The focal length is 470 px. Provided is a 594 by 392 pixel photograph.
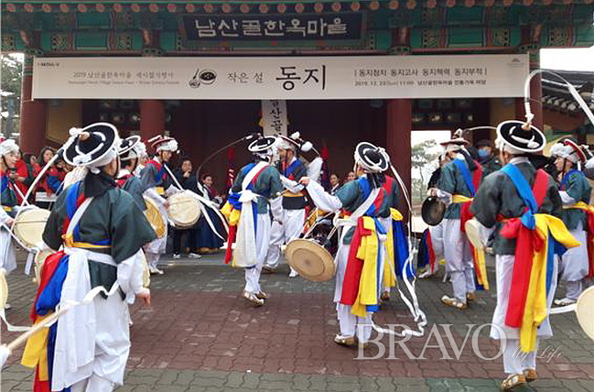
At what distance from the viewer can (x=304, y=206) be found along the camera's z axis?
26.2 ft

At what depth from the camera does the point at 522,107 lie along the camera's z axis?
9.30 metres

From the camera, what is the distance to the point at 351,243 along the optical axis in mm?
4227

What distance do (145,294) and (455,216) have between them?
13.2ft

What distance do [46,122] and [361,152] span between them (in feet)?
28.7

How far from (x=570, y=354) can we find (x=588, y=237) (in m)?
2.31

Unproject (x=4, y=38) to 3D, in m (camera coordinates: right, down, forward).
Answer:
(-6.17, -3.33, 9.81)

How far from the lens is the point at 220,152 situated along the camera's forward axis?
40.7 ft

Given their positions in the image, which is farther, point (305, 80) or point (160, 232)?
point (305, 80)

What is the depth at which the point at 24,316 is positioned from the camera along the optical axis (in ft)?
16.8

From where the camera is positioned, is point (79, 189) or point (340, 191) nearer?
point (79, 189)

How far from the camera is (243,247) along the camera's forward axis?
5.59 meters

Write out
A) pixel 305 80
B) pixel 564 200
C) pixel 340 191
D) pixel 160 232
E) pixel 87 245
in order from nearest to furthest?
pixel 87 245, pixel 340 191, pixel 564 200, pixel 160 232, pixel 305 80

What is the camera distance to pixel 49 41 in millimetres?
9555

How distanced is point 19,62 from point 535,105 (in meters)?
28.3

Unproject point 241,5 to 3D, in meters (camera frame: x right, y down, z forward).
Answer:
(-1.00, -3.40, 8.35)

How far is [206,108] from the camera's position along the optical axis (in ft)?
40.6

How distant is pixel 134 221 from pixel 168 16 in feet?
24.9

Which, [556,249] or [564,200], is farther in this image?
[564,200]

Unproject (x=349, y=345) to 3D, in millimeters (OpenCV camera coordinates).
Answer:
(479, 1375, 4281)

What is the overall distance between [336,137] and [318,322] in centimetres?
787

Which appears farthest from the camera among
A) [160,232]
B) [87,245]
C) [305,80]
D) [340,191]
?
[305,80]

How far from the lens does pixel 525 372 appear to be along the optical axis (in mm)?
3438
